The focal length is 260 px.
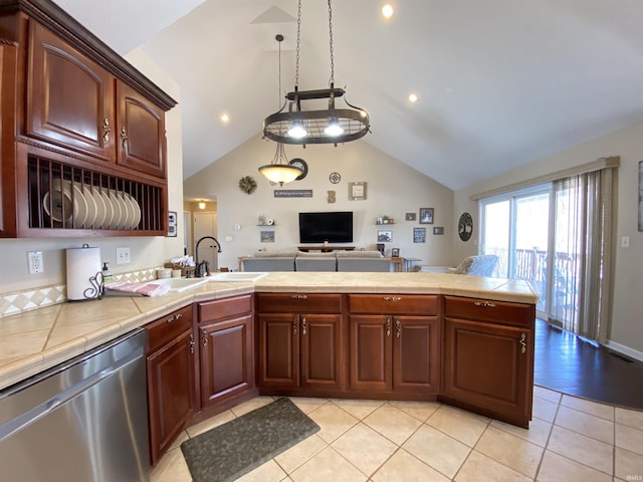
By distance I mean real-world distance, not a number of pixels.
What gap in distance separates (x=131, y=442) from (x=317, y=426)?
1.04 m

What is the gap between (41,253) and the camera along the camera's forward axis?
56.4 inches

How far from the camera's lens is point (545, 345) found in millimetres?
2984

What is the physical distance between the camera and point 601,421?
1.76m

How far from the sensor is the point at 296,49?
4289 millimetres

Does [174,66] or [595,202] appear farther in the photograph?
[174,66]

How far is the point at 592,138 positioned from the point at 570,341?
2.38 meters

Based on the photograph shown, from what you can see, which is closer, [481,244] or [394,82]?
[394,82]

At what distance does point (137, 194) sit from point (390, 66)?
3544 mm

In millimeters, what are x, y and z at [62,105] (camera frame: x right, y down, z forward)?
(-1190, -622, 1213)

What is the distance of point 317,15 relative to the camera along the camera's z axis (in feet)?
11.3

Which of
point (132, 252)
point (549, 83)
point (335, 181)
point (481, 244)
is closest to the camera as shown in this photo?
point (132, 252)

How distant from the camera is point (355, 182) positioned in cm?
668

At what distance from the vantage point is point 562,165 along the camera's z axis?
3.48 metres

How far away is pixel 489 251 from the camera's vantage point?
5.36 meters

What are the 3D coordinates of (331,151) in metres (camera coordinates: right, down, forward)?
(0.24, -2.27, 6.67)

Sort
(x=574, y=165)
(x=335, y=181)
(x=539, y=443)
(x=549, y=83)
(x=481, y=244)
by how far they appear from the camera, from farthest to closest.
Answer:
(x=335, y=181)
(x=481, y=244)
(x=574, y=165)
(x=549, y=83)
(x=539, y=443)

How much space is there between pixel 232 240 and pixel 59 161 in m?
5.72

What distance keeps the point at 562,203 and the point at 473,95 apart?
1.86m

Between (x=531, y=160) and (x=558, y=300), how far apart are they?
6.84 ft

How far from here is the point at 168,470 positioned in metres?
1.42

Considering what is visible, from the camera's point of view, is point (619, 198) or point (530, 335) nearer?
point (530, 335)

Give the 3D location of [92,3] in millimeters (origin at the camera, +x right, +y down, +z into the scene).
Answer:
(-1228, -1276, 1416)
